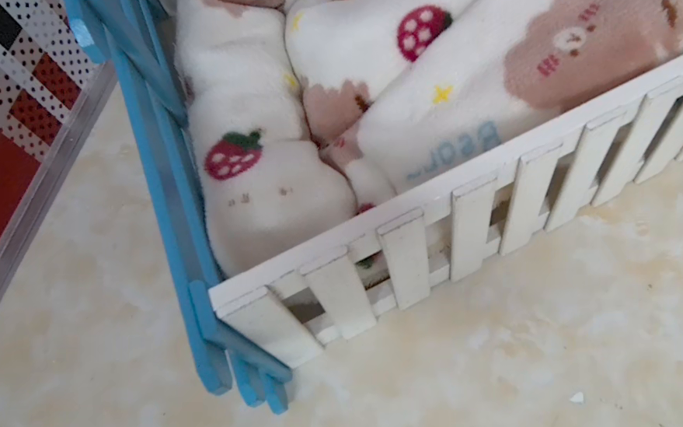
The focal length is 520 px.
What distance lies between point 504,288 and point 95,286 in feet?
0.76

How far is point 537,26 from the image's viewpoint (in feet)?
0.77

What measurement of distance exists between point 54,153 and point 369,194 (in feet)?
0.91

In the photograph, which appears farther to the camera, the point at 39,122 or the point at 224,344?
the point at 39,122

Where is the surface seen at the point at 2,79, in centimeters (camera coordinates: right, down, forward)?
(-21.7, -8.3, 39.0)

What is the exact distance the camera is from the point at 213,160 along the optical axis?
28.0 centimetres

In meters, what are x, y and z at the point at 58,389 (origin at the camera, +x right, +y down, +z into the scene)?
(-0.143, 0.086, 0.308)

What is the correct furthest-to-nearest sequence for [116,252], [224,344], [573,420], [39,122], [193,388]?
[39,122] → [116,252] → [193,388] → [573,420] → [224,344]

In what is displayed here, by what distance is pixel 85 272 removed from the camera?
0.33 metres

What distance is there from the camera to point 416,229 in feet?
0.68

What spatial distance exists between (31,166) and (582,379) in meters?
0.40

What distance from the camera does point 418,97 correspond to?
0.26m

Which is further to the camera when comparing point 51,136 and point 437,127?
point 51,136

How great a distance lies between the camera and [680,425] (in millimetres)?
236

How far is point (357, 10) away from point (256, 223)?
0.12 meters

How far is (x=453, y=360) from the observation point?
0.889 ft

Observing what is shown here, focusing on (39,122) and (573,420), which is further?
(39,122)

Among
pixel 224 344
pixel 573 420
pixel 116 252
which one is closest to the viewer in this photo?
pixel 224 344

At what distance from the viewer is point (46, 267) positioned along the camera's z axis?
0.34 m

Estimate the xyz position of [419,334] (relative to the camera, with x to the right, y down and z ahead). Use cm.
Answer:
(4.5, 6.1, 28.0)

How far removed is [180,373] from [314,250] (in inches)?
5.47

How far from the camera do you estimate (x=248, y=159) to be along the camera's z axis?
280 mm

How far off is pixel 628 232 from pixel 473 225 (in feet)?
0.38
